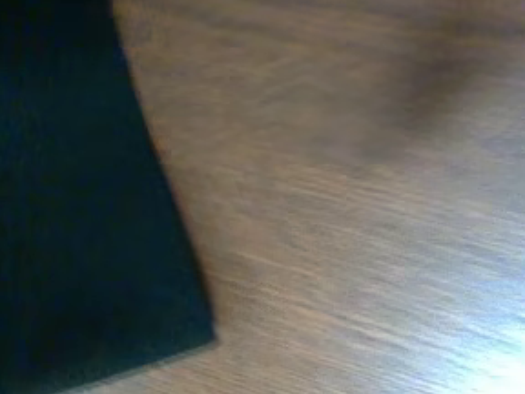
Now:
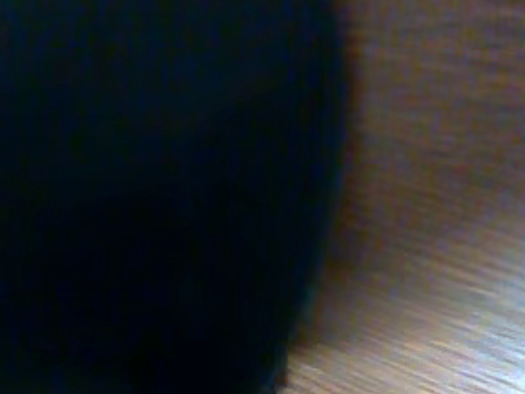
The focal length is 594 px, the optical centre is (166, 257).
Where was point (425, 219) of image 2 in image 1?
[204, 142]
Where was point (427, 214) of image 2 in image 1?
[204, 139]
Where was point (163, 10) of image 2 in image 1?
[51, 34]
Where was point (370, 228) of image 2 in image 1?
[178, 151]
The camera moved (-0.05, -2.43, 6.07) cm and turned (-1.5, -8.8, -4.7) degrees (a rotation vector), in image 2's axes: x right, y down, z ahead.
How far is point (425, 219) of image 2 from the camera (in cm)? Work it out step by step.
Same point in image 1: (204, 142)
Lens distortion: small
Corrected for the turn = (204, 142) rotated by (1.5, 8.8, 4.7) degrees = (308, 130)
Disparity in x = 308 − 425 = -117 px
Pixels from centre = 308 − 166 = 142 px
Depth = (focal length × move right − pixels from centre × move ahead) ÷ disparity = (594 × (-0.05) − 142 × 6.07) ÷ (-117) = (-29.7 − 861.94) ÷ (-117) = -891.64 ÷ (-117) = 7.6 cm
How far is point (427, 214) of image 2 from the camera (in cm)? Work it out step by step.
Same point in image 1: (204, 139)
Lens distortion: small
Corrected for the turn = (204, 139) rotated by (1.5, 8.8, 4.7) degrees = (308, 127)
Disparity in x = 308 − 427 = -119 px
Pixels from centre = 308 − 166 = 142 px
Depth = (focal length × move right − pixels from centre × move ahead) ÷ disparity = (594 × (-0.05) − 142 × 6.07) ÷ (-119) = (-29.7 − 861.94) ÷ (-119) = -891.64 ÷ (-119) = 7.5 cm
